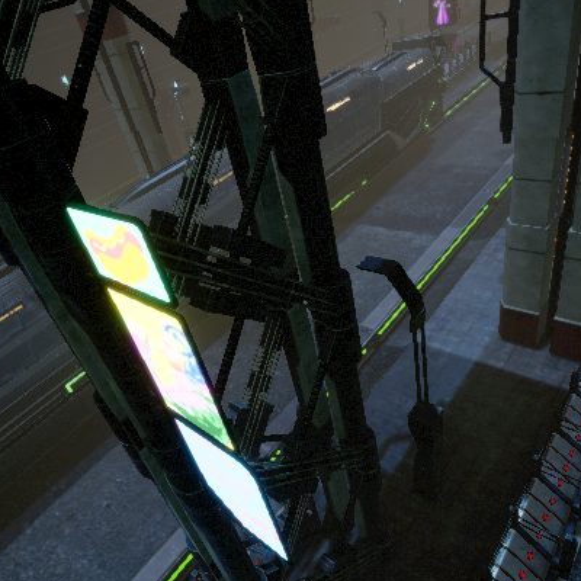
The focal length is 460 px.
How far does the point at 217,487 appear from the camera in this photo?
155 inches

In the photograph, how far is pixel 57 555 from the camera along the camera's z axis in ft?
38.1

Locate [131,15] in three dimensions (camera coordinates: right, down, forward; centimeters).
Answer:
(-140, -242, 394)

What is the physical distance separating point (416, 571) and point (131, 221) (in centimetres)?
949

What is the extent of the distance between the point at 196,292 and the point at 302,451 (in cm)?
285

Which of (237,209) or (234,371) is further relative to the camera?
(237,209)

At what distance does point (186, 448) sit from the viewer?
381cm

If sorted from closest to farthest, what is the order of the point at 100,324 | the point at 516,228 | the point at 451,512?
the point at 100,324 → the point at 451,512 → the point at 516,228

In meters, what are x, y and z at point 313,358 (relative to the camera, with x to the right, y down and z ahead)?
(0.31, 1.01, 7.03)

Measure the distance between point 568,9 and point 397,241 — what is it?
40.8ft

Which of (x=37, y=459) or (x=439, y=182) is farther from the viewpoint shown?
(x=439, y=182)

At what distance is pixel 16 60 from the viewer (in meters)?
3.34

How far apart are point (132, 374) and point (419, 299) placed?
513 cm

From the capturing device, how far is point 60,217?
106 inches

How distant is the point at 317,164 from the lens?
470cm

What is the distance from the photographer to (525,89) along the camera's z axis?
9.52m

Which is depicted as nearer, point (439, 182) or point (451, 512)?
point (451, 512)

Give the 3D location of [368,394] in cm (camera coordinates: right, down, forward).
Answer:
(213, 294, 1347)

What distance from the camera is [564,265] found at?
438 inches

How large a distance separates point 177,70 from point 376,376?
28.8 meters

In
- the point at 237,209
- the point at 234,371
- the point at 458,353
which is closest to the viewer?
the point at 458,353

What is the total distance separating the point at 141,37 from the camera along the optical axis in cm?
3068

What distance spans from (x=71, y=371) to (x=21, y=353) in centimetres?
262
